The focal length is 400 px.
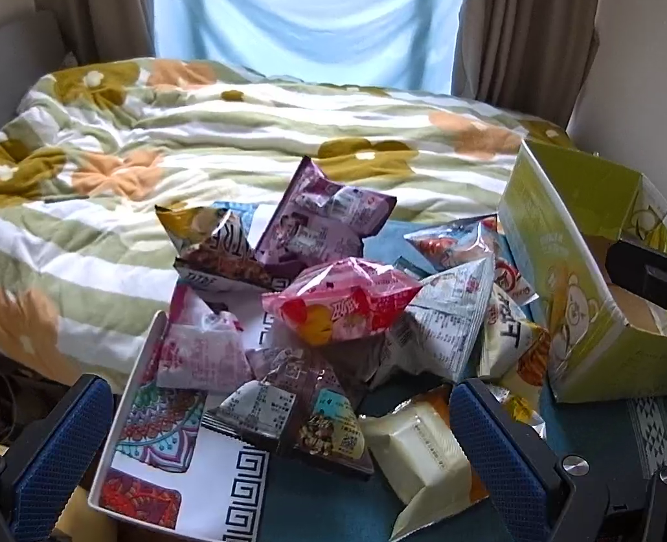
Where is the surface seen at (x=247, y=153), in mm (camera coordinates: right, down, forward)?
(-210, -293, 943)

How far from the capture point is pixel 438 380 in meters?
0.36

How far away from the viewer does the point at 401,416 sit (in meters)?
0.28

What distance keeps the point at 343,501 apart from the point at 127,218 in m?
0.71

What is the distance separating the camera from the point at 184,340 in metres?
0.32

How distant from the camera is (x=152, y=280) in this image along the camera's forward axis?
659 mm

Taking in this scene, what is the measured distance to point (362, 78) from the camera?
59.19 inches

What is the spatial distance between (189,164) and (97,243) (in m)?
0.31

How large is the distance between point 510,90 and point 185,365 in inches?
62.71

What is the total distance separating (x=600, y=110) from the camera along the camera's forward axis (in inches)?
45.70

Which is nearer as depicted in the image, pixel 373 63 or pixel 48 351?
pixel 48 351

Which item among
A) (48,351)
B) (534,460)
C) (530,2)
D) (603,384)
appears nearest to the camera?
(534,460)

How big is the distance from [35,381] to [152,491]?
81.1 centimetres

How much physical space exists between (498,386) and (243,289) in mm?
255

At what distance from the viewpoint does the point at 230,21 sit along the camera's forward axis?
4.333 ft

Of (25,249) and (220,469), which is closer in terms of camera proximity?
(220,469)

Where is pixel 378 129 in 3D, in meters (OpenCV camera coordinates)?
(0.127, -0.379, 1.025)

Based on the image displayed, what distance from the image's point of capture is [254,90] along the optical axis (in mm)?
1114

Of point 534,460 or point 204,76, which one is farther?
point 204,76

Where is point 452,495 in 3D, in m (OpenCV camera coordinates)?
(0.090, 0.159, 0.245)

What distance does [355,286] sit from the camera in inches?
11.57

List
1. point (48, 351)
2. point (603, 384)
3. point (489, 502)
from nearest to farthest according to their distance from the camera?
point (489, 502)
point (603, 384)
point (48, 351)

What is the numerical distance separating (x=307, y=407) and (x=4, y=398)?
3.361 ft
